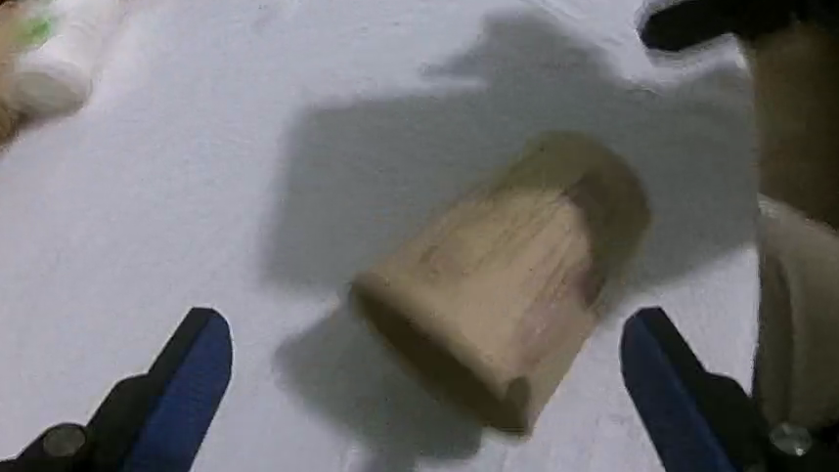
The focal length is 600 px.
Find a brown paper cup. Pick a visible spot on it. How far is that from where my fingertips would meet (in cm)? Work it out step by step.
Where the fingertips would meet: at (422, 313), depth: about 13.1 cm
Brown paper cup: at (487, 302), depth: about 15.2 cm
Forward = object depth - fingertip depth = 15.2 - 13.1 = 2.1 cm
Right of the fingertips: about 1.7 cm
Down from the fingertips: about 0.3 cm
Straight-line distance = sqrt(forward^2 + right^2 + down^2) = sqrt(2.1^2 + 1.7^2 + 0.3^2) = 2.7 cm
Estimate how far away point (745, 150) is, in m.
0.23
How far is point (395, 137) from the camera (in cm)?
27.2
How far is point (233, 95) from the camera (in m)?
0.31
